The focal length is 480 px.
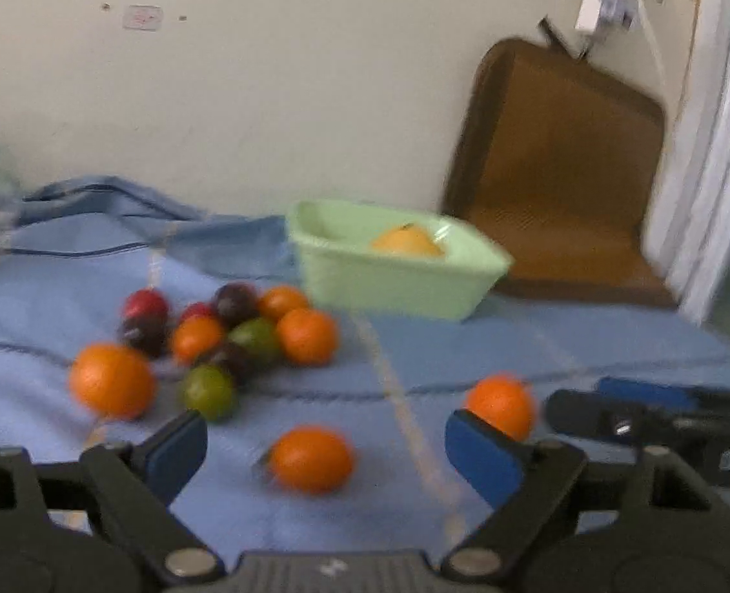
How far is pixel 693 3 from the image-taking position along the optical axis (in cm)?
51.0

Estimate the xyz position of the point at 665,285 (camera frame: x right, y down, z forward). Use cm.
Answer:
(41.6, -1.7, 57.2)

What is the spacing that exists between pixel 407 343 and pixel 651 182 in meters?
0.538

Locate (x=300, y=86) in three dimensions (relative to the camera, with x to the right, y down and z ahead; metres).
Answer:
(-0.062, -0.210, 0.444)

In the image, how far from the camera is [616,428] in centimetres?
15.3

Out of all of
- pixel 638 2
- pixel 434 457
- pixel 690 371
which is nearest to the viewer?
pixel 434 457

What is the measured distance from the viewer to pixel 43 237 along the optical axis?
1.185 ft

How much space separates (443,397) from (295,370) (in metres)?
0.087

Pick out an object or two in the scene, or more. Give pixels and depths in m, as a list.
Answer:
- small orange (312, 459): 0.184 m
- big yellow-orange fruit (406, 241): 0.359 m
- pale green basin (386, 282): 0.345 m

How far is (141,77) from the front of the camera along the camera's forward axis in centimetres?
39.3

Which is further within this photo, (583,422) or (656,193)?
(656,193)

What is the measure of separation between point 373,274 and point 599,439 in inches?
8.29

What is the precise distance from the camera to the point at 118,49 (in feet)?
1.219

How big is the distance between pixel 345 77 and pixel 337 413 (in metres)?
0.351

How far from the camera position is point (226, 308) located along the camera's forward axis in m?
0.264

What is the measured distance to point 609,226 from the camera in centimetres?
61.8

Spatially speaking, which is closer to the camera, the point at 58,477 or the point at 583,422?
the point at 58,477

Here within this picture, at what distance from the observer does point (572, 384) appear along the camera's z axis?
0.315m
